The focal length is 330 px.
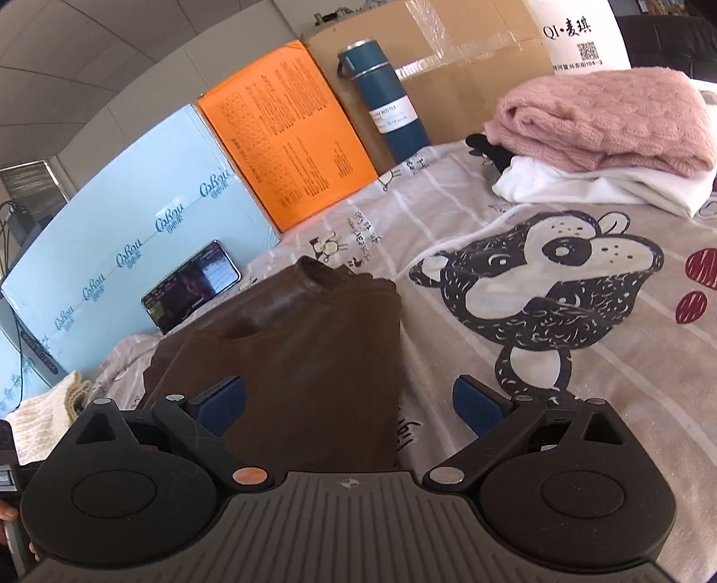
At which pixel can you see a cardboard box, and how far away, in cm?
[471,76], 42.2 cm

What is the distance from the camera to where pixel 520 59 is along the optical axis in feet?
1.304

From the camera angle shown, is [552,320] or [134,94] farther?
[134,94]

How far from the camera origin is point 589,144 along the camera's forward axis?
17.2 cm

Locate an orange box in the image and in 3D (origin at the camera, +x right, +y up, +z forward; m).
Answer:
[287, 134], at (-0.091, 0.248, 0.458)

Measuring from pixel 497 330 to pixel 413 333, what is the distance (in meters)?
0.048

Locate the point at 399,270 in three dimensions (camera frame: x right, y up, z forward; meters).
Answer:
(0.039, 0.021, 0.248)

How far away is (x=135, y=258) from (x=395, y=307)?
1.314ft

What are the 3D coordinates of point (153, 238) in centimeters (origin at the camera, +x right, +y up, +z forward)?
(-27.6, 8.6, 41.5)

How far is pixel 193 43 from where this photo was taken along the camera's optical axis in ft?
9.196

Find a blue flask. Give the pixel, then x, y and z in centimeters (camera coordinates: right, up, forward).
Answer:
[385, 98], at (5.0, 26.5, 38.7)

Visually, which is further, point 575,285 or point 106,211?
point 106,211

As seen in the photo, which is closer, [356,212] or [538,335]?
[538,335]

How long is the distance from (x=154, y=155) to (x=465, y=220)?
0.404 metres

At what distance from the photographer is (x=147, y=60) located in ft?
8.330

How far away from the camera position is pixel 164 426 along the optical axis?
2.72 inches

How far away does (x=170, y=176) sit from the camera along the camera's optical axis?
0.395 m

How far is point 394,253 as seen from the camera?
272 millimetres

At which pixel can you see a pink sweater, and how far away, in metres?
(604, 120), 0.158 metres

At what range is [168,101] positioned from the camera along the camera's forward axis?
304.9 centimetres

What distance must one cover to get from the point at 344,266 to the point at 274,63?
0.354 m
